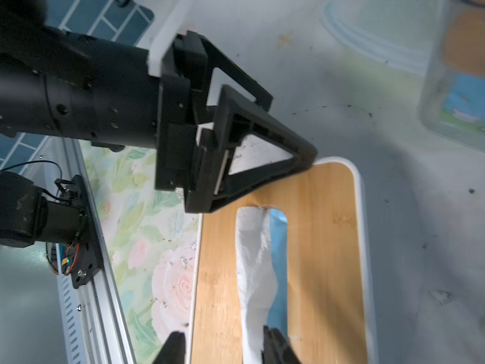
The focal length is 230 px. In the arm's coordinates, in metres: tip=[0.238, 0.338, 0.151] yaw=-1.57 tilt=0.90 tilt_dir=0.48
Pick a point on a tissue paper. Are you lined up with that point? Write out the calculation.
Tissue paper: at (253, 271)
Going straight down, the gripper lands at: (266, 321)
Gap right in the image ≈ -0.007 m
Gap up in the image ≈ 0.027 m
Image right, in the arm's axes = (cos(yaw), sin(yaw)) = (cos(-1.57), sin(-1.57)) = (0.001, -1.000)
Image up, in the arm's axes = (-sin(yaw), cos(yaw)) = (1.000, 0.001)
Move = gap right × image right + gap up × image up = -0.007 × (0.001, -1.000) + 0.027 × (1.000, 0.001) = (0.027, 0.007) m
New position = tip + move = (0.238, 0.338) + (0.027, 0.007) = (0.265, 0.345) m
Length of the move = √(0.027² + 0.007²) = 0.028 m
Lined up (within 0.02 m)? 0.028 ≥ 0.02, so no
